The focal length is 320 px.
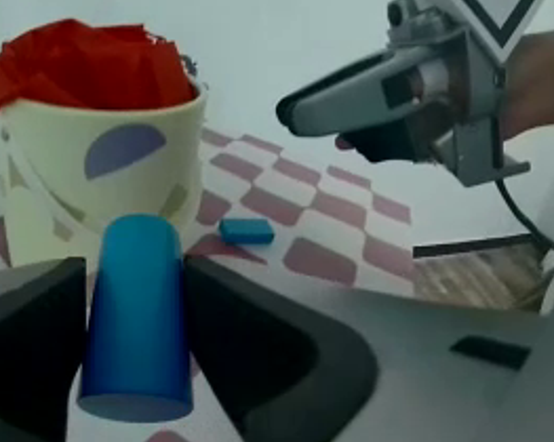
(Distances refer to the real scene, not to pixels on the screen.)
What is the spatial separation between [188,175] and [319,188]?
356 millimetres

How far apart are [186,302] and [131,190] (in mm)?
118

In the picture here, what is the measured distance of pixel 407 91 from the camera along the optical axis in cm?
20.2

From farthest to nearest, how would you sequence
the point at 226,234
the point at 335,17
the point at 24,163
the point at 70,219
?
the point at 335,17 → the point at 226,234 → the point at 70,219 → the point at 24,163

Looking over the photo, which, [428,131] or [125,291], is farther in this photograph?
[428,131]

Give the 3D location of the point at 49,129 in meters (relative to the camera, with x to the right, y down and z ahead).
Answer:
(-0.128, -0.047, 0.146)

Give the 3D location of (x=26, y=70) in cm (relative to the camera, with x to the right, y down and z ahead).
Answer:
(-19.3, -11.2, 17.7)

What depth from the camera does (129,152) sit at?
0.177 metres

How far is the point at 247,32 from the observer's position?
83.7 cm

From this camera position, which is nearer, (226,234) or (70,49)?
(70,49)

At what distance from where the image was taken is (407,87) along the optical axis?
7.90 inches

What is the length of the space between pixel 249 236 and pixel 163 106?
0.635ft

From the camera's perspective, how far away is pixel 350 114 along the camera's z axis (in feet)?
0.678

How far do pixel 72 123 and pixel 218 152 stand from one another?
17.21 inches

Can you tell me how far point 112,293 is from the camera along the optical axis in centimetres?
9.3

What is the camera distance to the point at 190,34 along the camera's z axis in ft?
2.636

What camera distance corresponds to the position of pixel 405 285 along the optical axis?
1.422 ft
